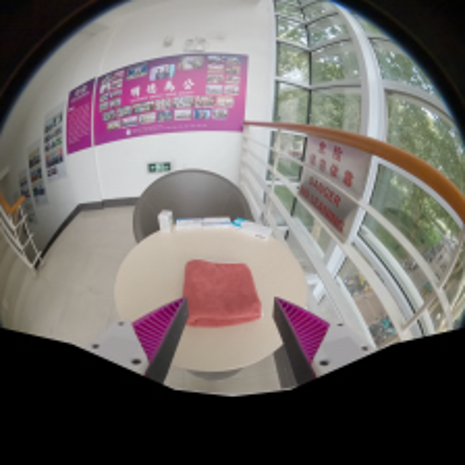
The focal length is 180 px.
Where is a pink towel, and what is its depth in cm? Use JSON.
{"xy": [223, 289], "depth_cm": 43.1}
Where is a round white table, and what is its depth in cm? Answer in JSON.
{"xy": [156, 281], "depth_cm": 48.5}
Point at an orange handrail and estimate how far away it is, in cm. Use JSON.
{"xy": [366, 144], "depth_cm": 33.9}
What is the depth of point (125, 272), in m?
0.49
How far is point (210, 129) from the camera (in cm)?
205.6
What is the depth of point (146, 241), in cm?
63.4
